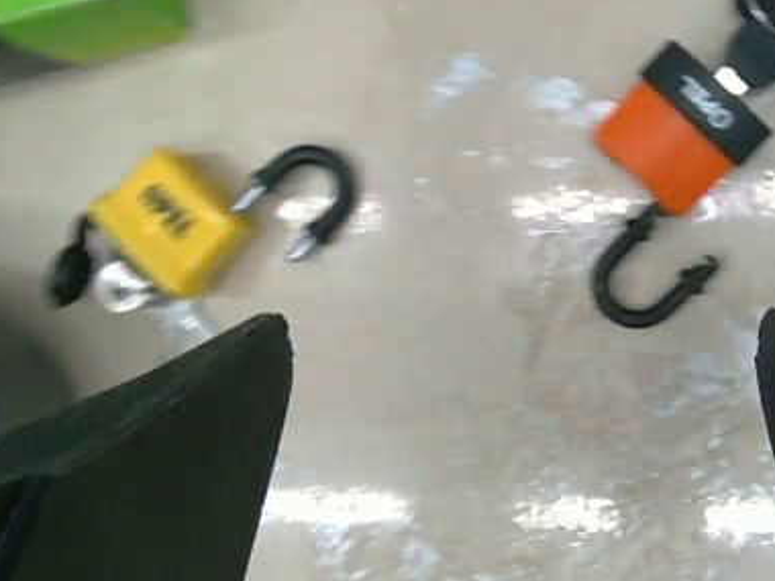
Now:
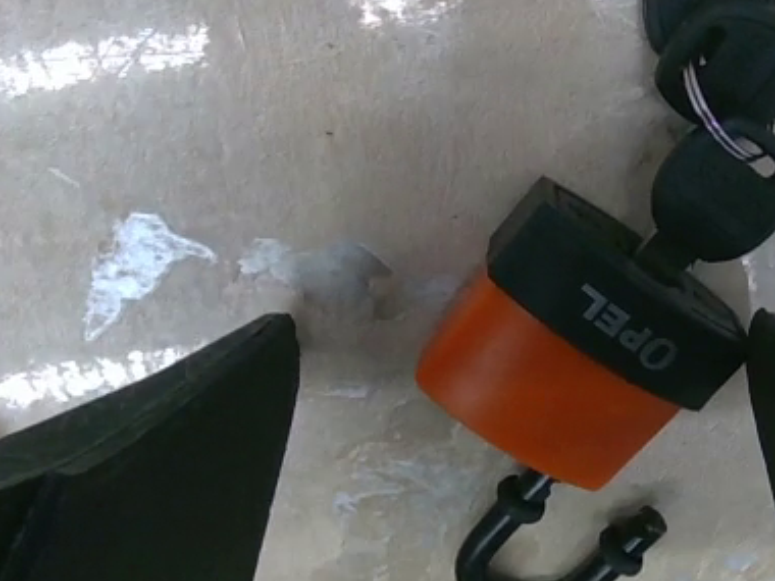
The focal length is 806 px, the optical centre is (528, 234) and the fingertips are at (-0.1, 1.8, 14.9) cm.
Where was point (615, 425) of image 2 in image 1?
[696, 165]
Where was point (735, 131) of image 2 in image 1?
[770, 18]
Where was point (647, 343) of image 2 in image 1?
[716, 110]
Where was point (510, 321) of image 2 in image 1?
[646, 96]
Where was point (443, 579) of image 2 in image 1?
[580, 297]
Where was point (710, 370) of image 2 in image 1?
[750, 134]
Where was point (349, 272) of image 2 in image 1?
[562, 94]
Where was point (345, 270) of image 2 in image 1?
[560, 93]
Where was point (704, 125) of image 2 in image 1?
[754, 16]
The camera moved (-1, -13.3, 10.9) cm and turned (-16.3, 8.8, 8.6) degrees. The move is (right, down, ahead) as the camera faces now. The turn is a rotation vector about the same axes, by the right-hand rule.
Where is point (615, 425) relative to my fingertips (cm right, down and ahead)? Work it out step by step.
Same point in image 1: (696, 165)
Lens distortion: small
With the camera's turn undone = (696, 165) rotated by (16.3, -8.8, -8.6) degrees = (546, -91)
Parallax in y = -91 - 425 = -516 px
Pixels from centre = -91 - 234 = -325 px
Depth = (focal length * move down - pixels from centre * move ahead) / parallax = (806 * (-13.3) - (-325) * 10.9) / (-516) = (-10719.8 - (-3542.5)) / (-516) = -7177.3 / (-516) = 13.9 cm
Right of the camera = (x - centre x) * depth / focal length = (615 - 528) * 13.9 / 806 = 1.5 cm
Down from the camera = (y - centre y) * depth / focal length = (425 - 234) * 13.9 / 806 = 3.3 cm
From the fingertips = (right, down, depth) - fingertips = (1.5, 3.3, 13.9) - (-0.1, 1.8, 14.9) = (1.6, 1.5, -1.0) cm
Would the fingertips close on that exact spot? yes
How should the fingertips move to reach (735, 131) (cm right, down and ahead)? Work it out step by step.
Same point in image 1: (770, 18)
Lens distortion: small
With the camera's turn undone = (770, 18) rotated by (16.3, -8.8, -8.6) degrees = (606, -273)
Parallax in y = -273 - 131 = -404 px
Pixels from centre = -273 - 234 = -507 px
Depth = (focal length * move down - pixels from centre * move ahead) / parallax = (806 * (-13.3) - (-507) * 10.9) / (-404) = (-10719.8 - (-5526.3)) / (-404) = -5193.5 / (-404) = 12.9 cm
Right of the camera = (x - centre x) * depth / focal length = (735 - 528) * 12.9 / 806 = 3.3 cm
Down from the camera = (y - centre y) * depth / focal length = (131 - 234) * 12.9 / 806 = -1.6 cm
From the fingertips = (right, down, depth) - fingertips = (3.3, -1.6, 12.9) - (-0.1, 1.8, 14.9) = (3.4, -3.4, -2.0) cm
Would the fingertips close on that exact spot? no
